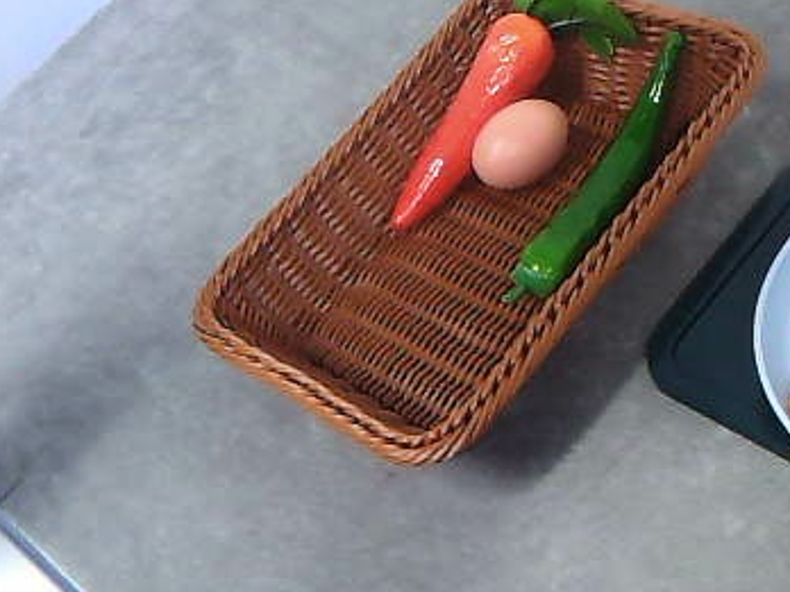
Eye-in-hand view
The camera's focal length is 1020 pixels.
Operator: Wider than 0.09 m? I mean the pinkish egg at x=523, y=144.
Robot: nope
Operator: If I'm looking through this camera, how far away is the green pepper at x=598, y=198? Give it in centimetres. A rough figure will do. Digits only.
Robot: 52
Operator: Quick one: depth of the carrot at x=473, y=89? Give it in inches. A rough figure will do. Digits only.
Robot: 22
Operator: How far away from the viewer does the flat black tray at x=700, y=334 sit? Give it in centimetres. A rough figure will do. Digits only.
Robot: 50
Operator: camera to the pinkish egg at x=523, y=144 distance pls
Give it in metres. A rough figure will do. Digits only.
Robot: 0.55
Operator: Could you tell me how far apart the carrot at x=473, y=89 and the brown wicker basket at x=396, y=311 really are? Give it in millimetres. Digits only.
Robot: 130
